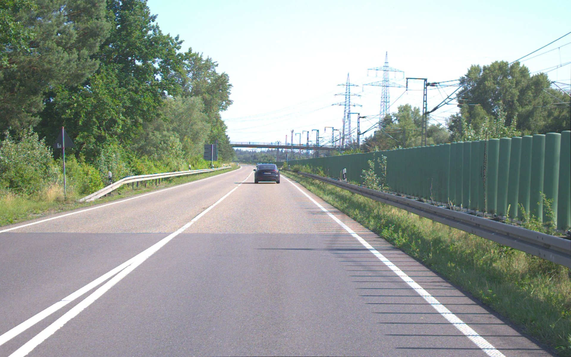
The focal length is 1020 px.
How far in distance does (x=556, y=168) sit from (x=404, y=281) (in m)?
2.39

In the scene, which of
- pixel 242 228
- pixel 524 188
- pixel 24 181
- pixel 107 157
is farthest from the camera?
pixel 107 157

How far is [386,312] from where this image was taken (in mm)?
10430

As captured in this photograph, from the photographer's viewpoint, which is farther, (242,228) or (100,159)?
(100,159)

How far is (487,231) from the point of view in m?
15.5

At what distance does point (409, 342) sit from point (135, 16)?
52.6 m

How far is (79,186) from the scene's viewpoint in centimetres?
4435

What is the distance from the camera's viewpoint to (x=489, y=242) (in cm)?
1675

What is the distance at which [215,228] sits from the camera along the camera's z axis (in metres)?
22.9

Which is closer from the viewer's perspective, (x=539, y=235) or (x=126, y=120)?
(x=539, y=235)

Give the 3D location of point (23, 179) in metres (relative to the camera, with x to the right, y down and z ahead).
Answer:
(-9.91, 0.18, 38.84)

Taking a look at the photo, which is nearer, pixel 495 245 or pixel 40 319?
pixel 40 319

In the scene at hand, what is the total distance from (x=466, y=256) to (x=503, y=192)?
1889 millimetres

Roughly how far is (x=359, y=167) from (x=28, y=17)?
1619 centimetres

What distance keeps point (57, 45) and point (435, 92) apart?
4783cm

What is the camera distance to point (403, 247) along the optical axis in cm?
1805

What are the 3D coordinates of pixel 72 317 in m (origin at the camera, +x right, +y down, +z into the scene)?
(-2.04, 1.37, 9.86)

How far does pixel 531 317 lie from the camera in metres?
9.84

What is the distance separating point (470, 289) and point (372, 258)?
13.1ft

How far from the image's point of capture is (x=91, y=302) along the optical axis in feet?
35.8

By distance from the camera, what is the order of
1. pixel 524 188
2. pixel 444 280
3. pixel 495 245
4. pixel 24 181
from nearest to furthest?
pixel 444 280, pixel 524 188, pixel 495 245, pixel 24 181

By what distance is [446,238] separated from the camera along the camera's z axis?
18.8 meters

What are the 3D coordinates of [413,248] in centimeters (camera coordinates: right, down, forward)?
(224, 125, 1756)
